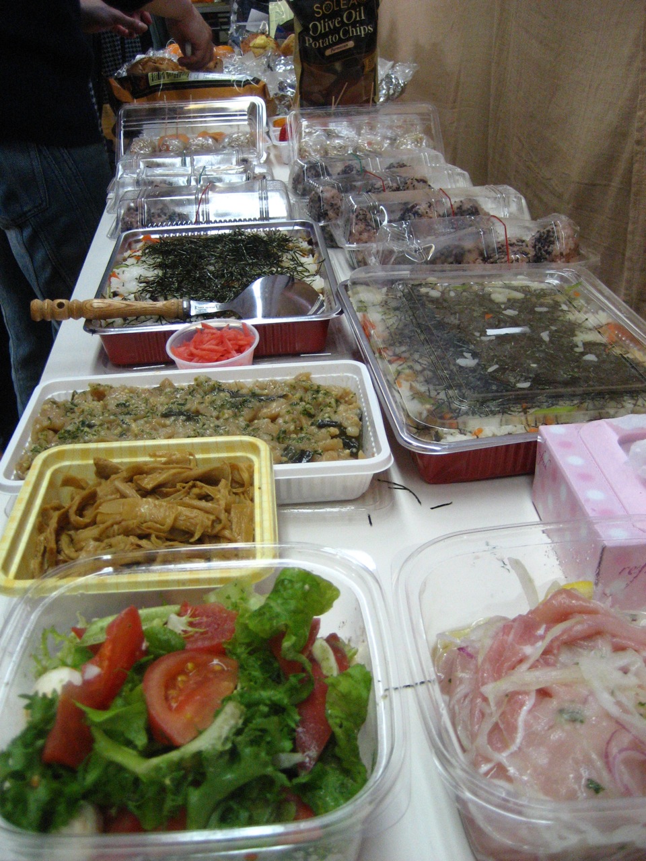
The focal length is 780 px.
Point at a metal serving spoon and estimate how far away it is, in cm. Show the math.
Pixel: (245, 303)
Endpoints: (33, 313), (322, 298)
Apparent span = √((322 - 33)² + (313 - 298)²) = 289 px
Actual span ≈ 21.6 cm
Depth = focal length · actual span / apparent span = 780 · 21.6 / 289 = 58.3 cm
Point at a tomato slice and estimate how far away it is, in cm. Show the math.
Pixel: (94, 689)
Endpoints: (52, 762), (137, 611)
Apparent span = √((137 - 52)² + (762 - 611)²) = 173 px
Actual span ≈ 7.0 cm
Depth = focal length · actual span / apparent span = 780 · 7.0 / 173 = 31.6 cm
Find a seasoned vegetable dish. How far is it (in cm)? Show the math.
Pixel: (208, 415)
Endpoints: (34, 420), (360, 418)
Apparent span = √((360 - 34)² + (420 - 418)²) = 326 px
Actual span ≈ 20.5 cm
Depth = focal length · actual span / apparent span = 780 · 20.5 / 326 = 49.0 cm
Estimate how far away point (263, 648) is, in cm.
32.7
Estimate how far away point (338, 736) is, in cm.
31.1
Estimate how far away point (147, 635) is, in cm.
32.8
